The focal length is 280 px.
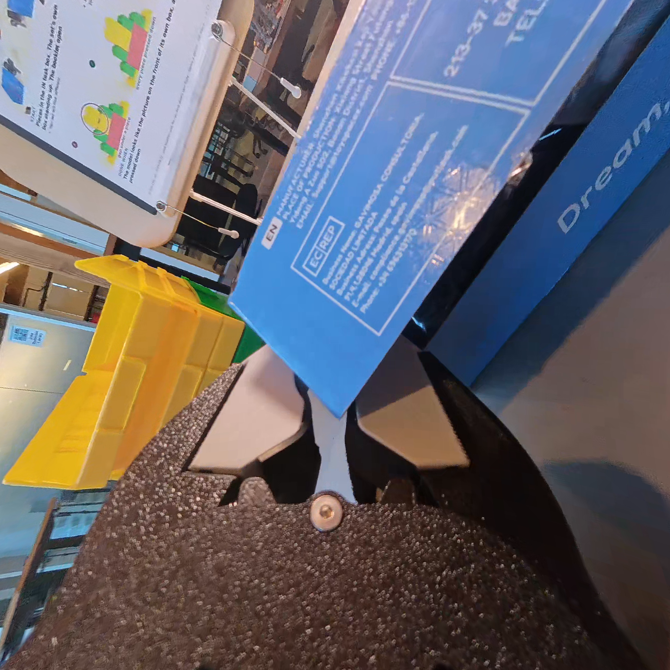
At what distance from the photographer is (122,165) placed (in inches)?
13.40

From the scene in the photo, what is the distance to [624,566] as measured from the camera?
10.0cm

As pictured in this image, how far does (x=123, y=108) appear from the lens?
0.317 metres

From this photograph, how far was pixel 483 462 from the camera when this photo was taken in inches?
2.56

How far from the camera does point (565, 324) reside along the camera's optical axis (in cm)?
13.1

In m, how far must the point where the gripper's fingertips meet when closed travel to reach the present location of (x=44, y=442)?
0.378

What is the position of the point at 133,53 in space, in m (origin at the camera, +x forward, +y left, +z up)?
(0.297, 0.212, 0.297)

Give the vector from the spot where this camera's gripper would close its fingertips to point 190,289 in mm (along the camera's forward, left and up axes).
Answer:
(246, 205, 51)

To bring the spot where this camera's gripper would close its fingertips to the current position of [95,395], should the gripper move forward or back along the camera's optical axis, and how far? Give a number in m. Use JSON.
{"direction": "forward", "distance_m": 0.266}

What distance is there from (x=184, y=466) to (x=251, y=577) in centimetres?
3.0

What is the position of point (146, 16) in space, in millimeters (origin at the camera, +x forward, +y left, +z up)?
(285, 191, 322)

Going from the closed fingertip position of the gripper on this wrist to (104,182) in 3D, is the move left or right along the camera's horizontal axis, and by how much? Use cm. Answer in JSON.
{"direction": "left", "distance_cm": 28.7}

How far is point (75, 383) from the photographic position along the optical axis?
0.431 m

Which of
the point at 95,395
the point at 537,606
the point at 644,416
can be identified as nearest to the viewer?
the point at 537,606

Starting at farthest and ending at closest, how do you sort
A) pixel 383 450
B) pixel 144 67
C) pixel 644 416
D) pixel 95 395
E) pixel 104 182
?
pixel 95 395
pixel 104 182
pixel 144 67
pixel 644 416
pixel 383 450

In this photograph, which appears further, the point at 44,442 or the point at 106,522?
the point at 44,442

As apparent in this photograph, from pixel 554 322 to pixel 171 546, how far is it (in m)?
0.164

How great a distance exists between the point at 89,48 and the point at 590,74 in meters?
0.452

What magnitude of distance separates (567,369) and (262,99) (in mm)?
2170

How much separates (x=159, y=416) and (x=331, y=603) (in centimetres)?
32.6

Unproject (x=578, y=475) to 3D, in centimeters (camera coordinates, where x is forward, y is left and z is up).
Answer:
(11.5, -9.9, -5.7)

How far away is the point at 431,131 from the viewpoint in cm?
5.6

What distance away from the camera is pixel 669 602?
0.298 ft

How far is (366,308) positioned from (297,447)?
3.8 cm

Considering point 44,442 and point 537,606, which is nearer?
point 537,606

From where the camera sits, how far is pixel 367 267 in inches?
2.48

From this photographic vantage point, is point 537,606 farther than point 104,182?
No
